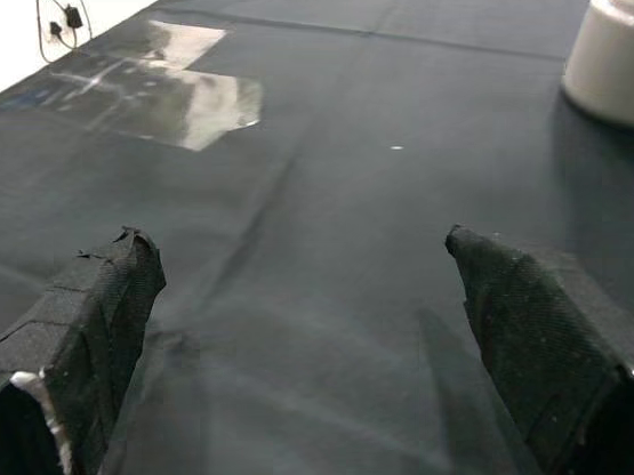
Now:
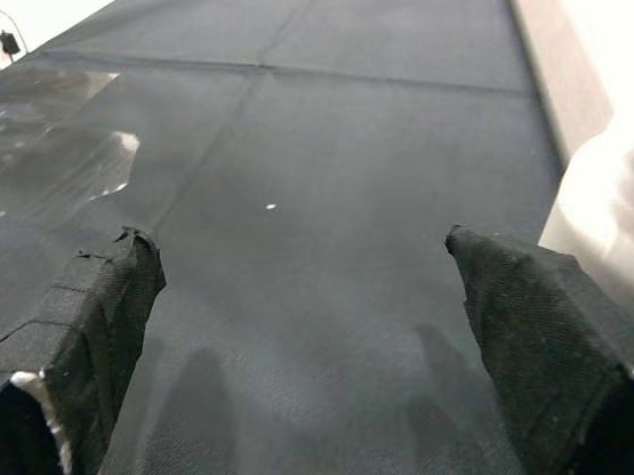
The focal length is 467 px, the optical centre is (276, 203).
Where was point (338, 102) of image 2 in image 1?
[449, 66]
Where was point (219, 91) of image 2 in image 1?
[332, 51]
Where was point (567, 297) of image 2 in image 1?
on the gripper
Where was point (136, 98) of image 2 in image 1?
[252, 52]
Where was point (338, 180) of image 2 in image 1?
[460, 131]
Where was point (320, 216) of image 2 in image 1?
[448, 159]
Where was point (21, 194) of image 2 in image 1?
[161, 123]
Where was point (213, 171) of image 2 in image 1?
[338, 116]
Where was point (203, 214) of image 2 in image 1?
[337, 150]
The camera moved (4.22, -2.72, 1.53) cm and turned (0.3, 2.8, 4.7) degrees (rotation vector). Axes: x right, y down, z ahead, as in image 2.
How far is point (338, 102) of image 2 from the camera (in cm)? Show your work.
Same point in image 1: (449, 66)
Lens distortion: small
With the camera's turn undone = (449, 66) rotated by (-0.3, -2.8, -4.7) degrees = (412, 58)
Shift in x = 412 - 338 = 74 px
Pixels from centre = 412 - 276 = 136 px
Depth = (focal length * move right - pixels from centre * move ahead) / shift = (467 * 4.22 - 136 * 1.53) / 74 = (1970.74 - 208.08) / 74 = 1762.66 / 74 = 23.8 cm
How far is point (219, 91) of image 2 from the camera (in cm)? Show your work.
Same point in image 1: (332, 51)
Lens distortion: small
With the camera's turn undone = (332, 51) rotated by (-0.3, -2.8, -4.7) degrees = (296, 51)
Shift in x = 296 - 219 = 77 px
Pixels from centre = 296 - 276 = 20 px
Depth = (focal length * move right - pixels from centre * move ahead) / shift = (467 * 4.22 - 20 * 1.53) / 77 = (1970.74 - 30.6) / 77 = 1940.14 / 77 = 25.2 cm
